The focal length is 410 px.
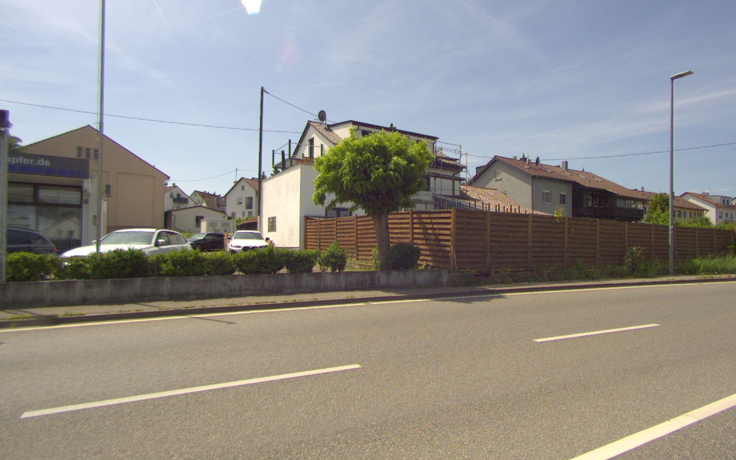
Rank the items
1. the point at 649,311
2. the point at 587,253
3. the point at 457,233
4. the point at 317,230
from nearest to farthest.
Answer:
the point at 649,311 → the point at 457,233 → the point at 587,253 → the point at 317,230

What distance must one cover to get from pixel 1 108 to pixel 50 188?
12.6 metres

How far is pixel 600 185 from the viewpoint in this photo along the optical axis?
43758 mm

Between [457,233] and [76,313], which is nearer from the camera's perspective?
[76,313]

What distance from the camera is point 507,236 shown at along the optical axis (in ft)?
43.2

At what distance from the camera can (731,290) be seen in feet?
38.5

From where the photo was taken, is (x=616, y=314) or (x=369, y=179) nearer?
(x=616, y=314)

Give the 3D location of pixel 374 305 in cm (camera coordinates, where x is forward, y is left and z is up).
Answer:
(847, -14, -151)

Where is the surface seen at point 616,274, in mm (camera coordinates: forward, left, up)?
(15093, -9185, -1569)

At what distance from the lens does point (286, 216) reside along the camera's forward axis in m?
23.2

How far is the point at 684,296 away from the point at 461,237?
19.0 feet

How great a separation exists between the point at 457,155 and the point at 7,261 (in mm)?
29062

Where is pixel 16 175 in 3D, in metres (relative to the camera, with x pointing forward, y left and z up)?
(16.72, 14.15, 2.10)

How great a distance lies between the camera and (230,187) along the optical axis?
3111 inches

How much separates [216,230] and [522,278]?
44.4 m

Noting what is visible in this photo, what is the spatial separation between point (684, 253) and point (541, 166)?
27069mm

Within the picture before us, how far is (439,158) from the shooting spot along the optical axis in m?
30.5

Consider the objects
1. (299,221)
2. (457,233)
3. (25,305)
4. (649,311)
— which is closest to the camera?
(25,305)

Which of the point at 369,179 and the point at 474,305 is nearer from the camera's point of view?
the point at 474,305

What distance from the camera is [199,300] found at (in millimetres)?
8218

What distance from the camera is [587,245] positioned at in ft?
49.9

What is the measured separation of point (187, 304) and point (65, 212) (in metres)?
18.3

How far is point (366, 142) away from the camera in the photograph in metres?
10.9
